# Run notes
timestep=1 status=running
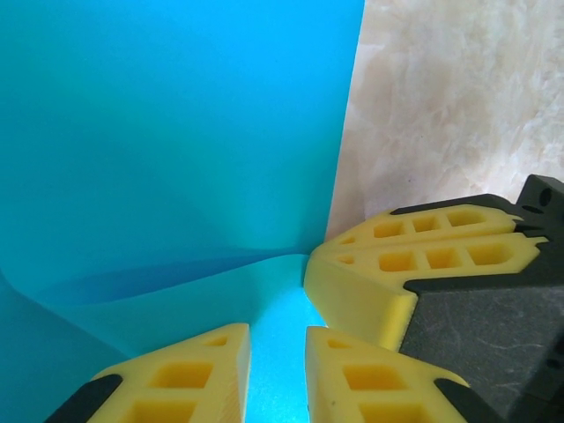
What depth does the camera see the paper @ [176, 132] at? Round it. About 0.08 meters.
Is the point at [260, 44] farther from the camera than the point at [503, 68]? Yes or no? No.
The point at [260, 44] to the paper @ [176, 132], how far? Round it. About 0.03 meters.
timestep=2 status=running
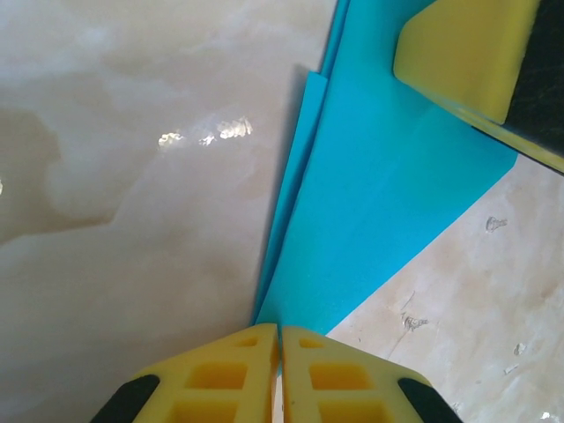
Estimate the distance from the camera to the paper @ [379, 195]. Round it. About 0.10 meters.
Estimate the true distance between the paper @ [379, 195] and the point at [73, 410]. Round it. About 0.09 meters.
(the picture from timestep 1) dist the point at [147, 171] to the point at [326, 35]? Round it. About 0.07 meters.
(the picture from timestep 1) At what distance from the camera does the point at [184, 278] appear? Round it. About 0.09 meters.
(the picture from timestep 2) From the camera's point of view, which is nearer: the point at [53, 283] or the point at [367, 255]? The point at [53, 283].
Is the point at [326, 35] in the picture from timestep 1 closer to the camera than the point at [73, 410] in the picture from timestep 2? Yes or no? No.
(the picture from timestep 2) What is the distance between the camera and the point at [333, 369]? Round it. About 0.07 meters.
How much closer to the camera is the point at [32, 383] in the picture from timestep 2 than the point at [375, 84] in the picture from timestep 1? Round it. 0.06 meters.
